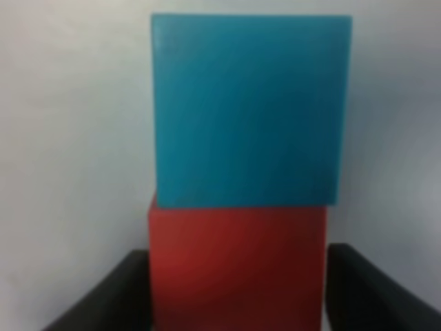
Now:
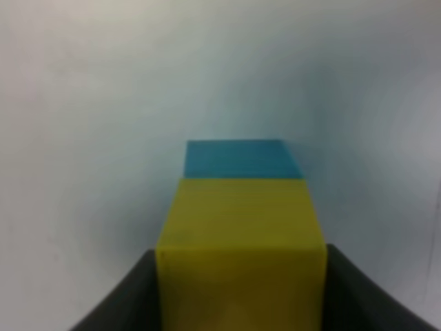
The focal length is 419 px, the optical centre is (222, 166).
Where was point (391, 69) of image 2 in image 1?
out of view
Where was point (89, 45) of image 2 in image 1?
out of view
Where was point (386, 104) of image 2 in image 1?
out of view
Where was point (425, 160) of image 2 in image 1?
out of view
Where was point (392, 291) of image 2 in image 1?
on the gripper
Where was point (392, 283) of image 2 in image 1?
on the gripper
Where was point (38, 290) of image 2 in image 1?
out of view
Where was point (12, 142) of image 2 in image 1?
out of view
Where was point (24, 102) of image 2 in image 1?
out of view
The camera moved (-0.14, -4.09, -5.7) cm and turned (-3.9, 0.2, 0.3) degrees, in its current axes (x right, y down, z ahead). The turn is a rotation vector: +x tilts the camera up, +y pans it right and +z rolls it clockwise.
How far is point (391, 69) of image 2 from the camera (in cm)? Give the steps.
In image 1: out of view, so can't triangulate
Depth by eye: about 17.0 cm
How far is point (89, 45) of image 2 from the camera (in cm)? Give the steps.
In image 1: out of view, so can't triangulate
Depth by eye: about 15.9 cm
